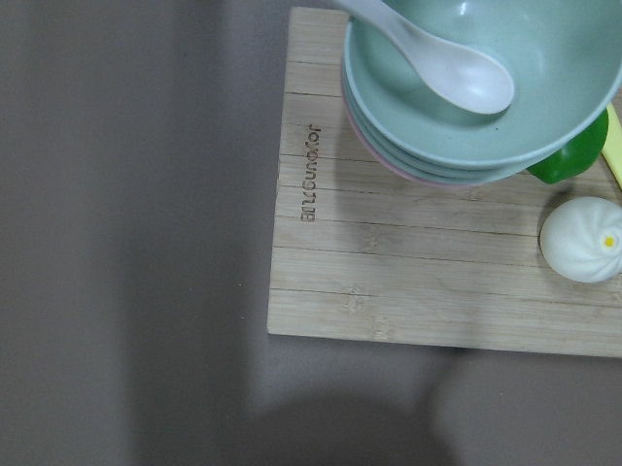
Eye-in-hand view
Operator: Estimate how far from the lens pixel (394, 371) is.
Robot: Approximately 344 mm.
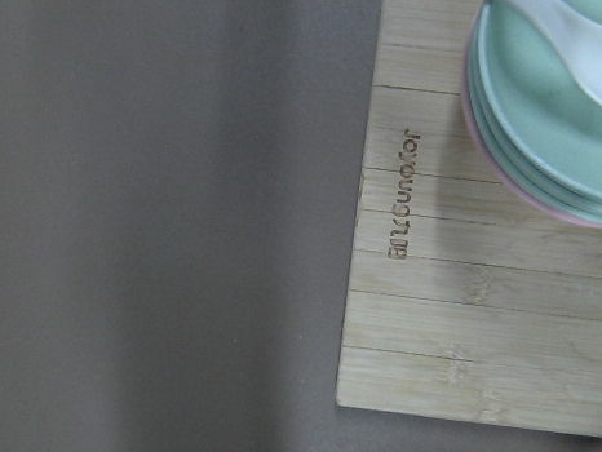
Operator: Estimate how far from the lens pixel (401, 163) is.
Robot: Approximately 325 mm.
